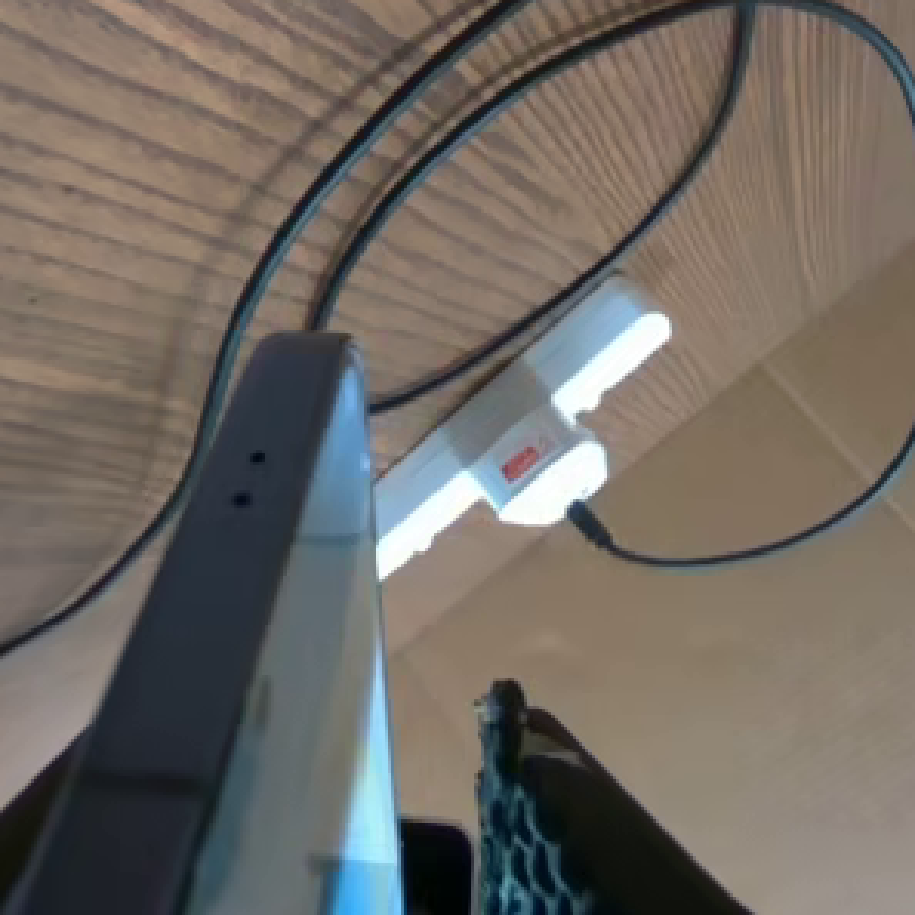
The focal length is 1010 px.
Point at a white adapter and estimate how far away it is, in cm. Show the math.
Location: (512, 454)
Opposite edges: (477, 396), (569, 499)
Span in the image = sqrt((569 - 477)^2 + (499 - 396)^2) = 138 px
Physical span ≈ 6.0 cm
Depth = focal length * physical span / span in the image = 1010 * 6.0 / 138 = 43.9 cm
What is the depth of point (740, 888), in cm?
72.1
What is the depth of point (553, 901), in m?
0.071
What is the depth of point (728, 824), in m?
0.730
